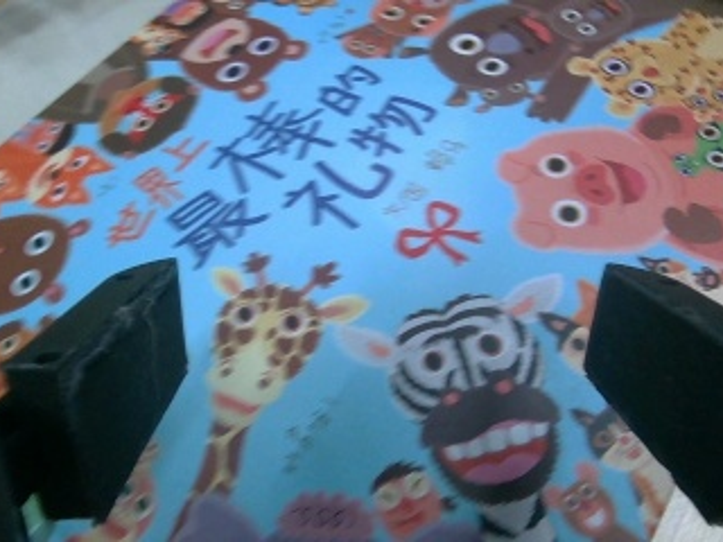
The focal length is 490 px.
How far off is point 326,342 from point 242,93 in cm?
12.2

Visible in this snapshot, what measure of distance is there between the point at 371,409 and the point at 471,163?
0.098 metres

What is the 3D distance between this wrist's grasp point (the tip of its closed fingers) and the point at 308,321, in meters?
0.049

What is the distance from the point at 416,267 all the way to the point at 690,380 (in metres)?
0.098

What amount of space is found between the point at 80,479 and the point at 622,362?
3.43 inches

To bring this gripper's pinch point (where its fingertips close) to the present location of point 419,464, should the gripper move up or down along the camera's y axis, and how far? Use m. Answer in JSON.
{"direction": "down", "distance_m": 0.045}

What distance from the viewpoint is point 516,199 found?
175 millimetres

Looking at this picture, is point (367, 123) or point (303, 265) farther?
point (367, 123)

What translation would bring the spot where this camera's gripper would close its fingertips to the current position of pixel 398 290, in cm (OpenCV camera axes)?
(0.7, -0.1, 4.7)

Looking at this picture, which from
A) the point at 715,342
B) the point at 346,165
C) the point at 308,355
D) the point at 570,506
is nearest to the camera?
the point at 715,342

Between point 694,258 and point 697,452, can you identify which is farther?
point 694,258

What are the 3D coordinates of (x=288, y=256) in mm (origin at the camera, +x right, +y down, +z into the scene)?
(-26, -5, 170)

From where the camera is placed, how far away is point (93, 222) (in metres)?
0.184

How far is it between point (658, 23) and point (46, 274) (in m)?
0.273

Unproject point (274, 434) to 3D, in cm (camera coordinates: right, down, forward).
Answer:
(-2.5, 4.7, 14.0)

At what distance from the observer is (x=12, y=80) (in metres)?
0.258

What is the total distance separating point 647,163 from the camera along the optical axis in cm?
18.1

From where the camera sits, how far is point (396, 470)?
0.133 metres

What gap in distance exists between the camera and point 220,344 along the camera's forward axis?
0.510 ft

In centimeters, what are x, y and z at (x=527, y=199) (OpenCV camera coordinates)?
(5.8, -2.5, 17.5)

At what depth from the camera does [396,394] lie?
0.472ft

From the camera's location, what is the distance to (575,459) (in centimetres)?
13.2

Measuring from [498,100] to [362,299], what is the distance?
103 mm

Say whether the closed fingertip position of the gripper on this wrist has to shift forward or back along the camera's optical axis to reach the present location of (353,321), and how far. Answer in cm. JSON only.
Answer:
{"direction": "forward", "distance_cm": 4.2}

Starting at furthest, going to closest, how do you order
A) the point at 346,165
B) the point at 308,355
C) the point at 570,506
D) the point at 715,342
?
the point at 346,165 > the point at 308,355 > the point at 570,506 > the point at 715,342

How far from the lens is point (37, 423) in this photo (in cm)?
6.1

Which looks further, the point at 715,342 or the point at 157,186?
the point at 157,186
